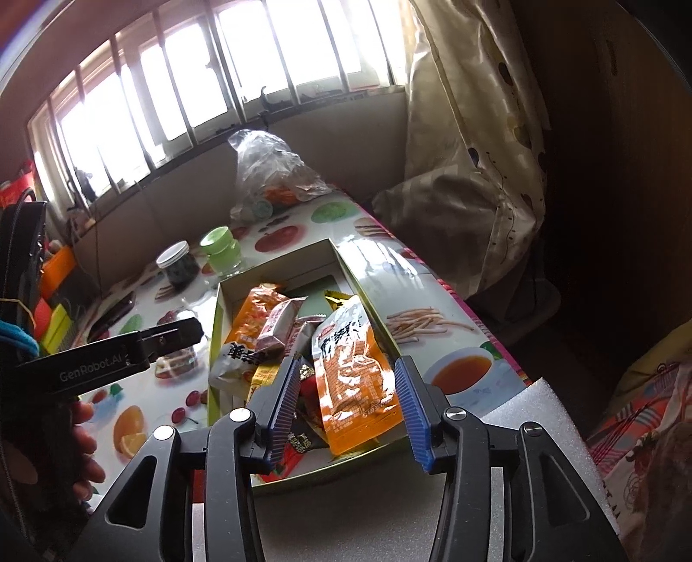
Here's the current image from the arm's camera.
nearest to cam (the spot at pixel 200,198|the spot at pixel 263,289) - The spot at pixel 263,289
depth to the spot at pixel 407,463 - 14 cm
straight-line distance the spot at pixel 535,243 to the spot at pixel 333,269 - 56 cm
viewer distance to the spot at pixel 333,269 - 32 cm
range the spot at pixel 200,198 to the spot at pixel 510,285 - 81 cm
